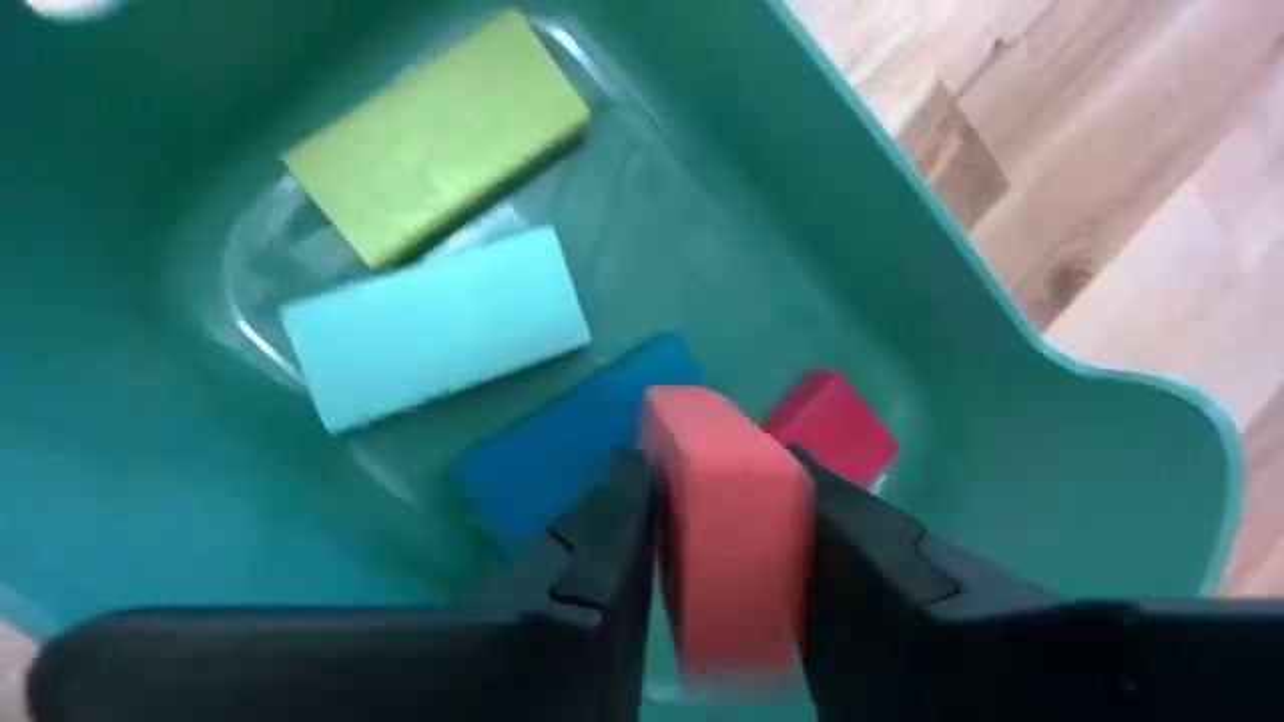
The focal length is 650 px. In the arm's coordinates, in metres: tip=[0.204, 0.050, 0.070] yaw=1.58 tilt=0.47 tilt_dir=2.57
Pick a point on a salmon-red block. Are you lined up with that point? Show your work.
Salmon-red block: pixel (725, 526)
Going straight down, the gripper lands at: (623, 450)
Offset right in the picture ~ -0.010 m (measured parallel to the ground, though from here the point appears right of the landing spot)
Offset up in the picture ~ -0.001 m
Picture right, in the arm's axes = (cos(yaw), sin(yaw)) = (cos(1.58), sin(1.58)) = (-0.009, 1.000)
Picture up, in the arm's axes = (-sin(yaw), cos(yaw)) = (-1.000, -0.009)
Move = offset right * picture right + offset up * picture up = -0.010 * (-0.009, 1.000) + (-0.001) * (-1.000, -0.009) = (0.001, -0.010) m
Target = tip + move = (0.204, 0.050) + (0.001, -0.010) = (0.205, 0.040) m
Length of the move = sqrt(0.001**2 + (-0.010)**2) = 0.010 m
Lined up (within 0.02 m)? 0.010 < 0.02, so yes
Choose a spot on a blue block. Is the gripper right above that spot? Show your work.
Blue block: pixel (546, 452)
Going straight down, the gripper lands at: (623, 450)
Offset right in the picture ~ -0.022 m
Offset up in the picture ~ 0.001 m
Picture right, in the arm's axes = (cos(yaw), sin(yaw)) = (cos(1.58), sin(1.58)) = (-0.009, 1.000)
Picture up, in the arm's axes = (-sin(yaw), cos(yaw)) = (-1.000, -0.009)
Move = offset right * picture right + offset up * picture up = -0.022 * (-0.009, 1.000) + 0.001 * (-1.000, -0.009) = (-0.001, -0.022) m
Target = tip + move = (0.204, 0.050) + (-0.001, -0.022) = (0.203, 0.028) m
Length of the move = sqrt((-0.001)**2 + (-0.022)**2) = 0.022 m
Lined up (within 0.02 m)? 0.022 >= 0.02, so no
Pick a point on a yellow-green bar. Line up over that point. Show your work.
Yellow-green bar: pixel (436, 137)
Going straight down, the gripper lands at: (623, 450)
Offset right in the picture ~ -0.046 m
Offset up in the picture ~ 0.070 m
Picture right, in the arm's axes = (cos(yaw), sin(yaw)) = (cos(1.58), sin(1.58)) = (-0.009, 1.000)
Picture up, in the arm's axes = (-sin(yaw), cos(yaw)) = (-1.000, -0.009)
Move = offset right * picture right + offset up * picture up = -0.046 * (-0.009, 1.000) + 0.070 * (-1.000, -0.009) = (-0.070, -0.047) m
Target = tip + move = (0.204, 0.050) + (-0.070, -0.047) = (0.134, 0.003) m
Length of the move = sqrt((-0.070)**2 + (-0.047)**2) = 0.084 m
Lined up before moving (within 0.02 m)? 0.084 >= 0.02, so no
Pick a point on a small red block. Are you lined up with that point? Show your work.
Small red block: pixel (831, 426)
Going straight down, the gripper lands at: (623, 450)
Offset right in the picture ~ 0.051 m
Offset up in the picture ~ 0.006 m
Picture right, in the arm's axes = (cos(yaw), sin(yaw)) = (cos(1.58), sin(1.58)) = (-0.009, 1.000)
Picture up, in the arm's axes = (-sin(yaw), cos(yaw)) = (-1.000, -0.009)
Move = offset right * picture right + offset up * picture up = 0.051 * (-0.009, 1.000) + 0.006 * (-1.000, -0.009) = (-0.006, 0.051) m
Target = tip + move = (0.204, 0.050) + (-0.006, 0.051) = (0.198, 0.101) m
Length of the move = sqrt((-0.006)**2 + 0.051**2) = 0.051 m
Lined up (within 0.02 m)? 0.051 >= 0.02, so no
